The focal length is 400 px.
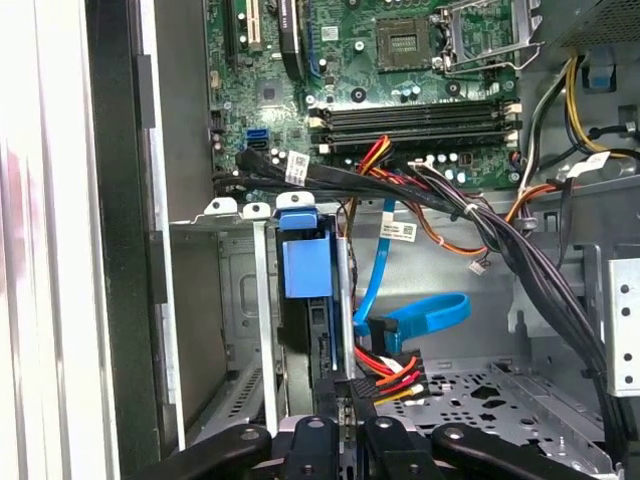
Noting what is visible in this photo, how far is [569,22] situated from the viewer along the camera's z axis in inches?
10.15

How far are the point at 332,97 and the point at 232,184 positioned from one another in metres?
0.11

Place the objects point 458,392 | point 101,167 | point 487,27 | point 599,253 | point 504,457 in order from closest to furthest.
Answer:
point 504,457
point 101,167
point 599,253
point 458,392
point 487,27

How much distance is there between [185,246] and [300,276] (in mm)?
104

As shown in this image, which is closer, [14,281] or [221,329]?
[221,329]

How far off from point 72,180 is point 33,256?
7.7cm

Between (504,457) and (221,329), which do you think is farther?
(221,329)

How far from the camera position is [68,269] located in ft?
1.14

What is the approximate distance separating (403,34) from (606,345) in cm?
25.9

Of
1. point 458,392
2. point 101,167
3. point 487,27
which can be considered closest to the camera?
point 101,167

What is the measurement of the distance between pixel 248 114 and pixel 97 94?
0.538ft

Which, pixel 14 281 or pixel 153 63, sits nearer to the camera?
pixel 153 63

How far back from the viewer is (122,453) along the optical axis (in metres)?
0.17

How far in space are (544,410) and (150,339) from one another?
228mm

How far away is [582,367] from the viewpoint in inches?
10.34

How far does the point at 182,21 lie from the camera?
10.18 inches

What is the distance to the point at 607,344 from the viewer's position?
0.583ft

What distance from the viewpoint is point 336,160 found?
0.32 metres

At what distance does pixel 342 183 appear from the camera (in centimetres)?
24.9

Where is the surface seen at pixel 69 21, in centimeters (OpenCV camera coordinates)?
(-21.9, -19.1, 34.6)

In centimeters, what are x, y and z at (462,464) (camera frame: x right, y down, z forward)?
(3.7, 5.8, 10.1)

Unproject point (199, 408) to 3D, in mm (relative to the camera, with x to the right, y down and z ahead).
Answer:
(-73, 102, 238)

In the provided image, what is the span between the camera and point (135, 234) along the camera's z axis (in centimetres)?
16.6
